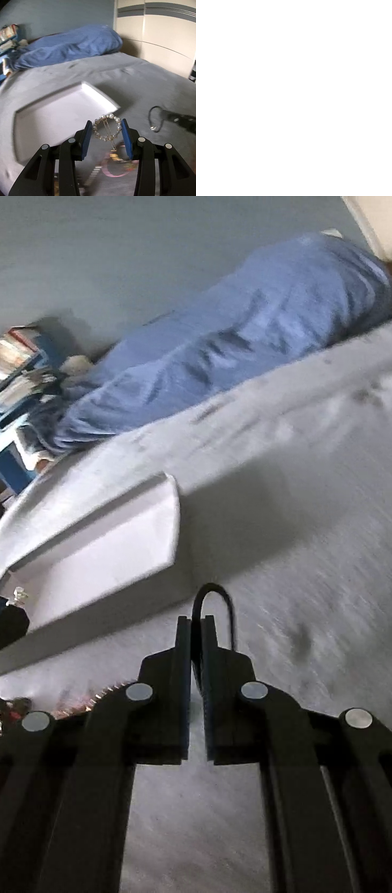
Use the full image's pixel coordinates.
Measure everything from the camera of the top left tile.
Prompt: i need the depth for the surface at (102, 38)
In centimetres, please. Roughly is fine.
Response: Approx. 86 cm

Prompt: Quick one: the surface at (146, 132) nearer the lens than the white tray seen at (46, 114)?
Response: Yes

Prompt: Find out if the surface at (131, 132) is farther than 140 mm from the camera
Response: No

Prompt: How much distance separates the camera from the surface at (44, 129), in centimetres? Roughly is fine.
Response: Approx. 21 cm

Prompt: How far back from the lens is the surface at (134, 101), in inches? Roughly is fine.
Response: Approx. 12 in

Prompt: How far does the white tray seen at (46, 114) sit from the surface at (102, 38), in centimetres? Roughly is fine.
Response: Approx. 94 cm

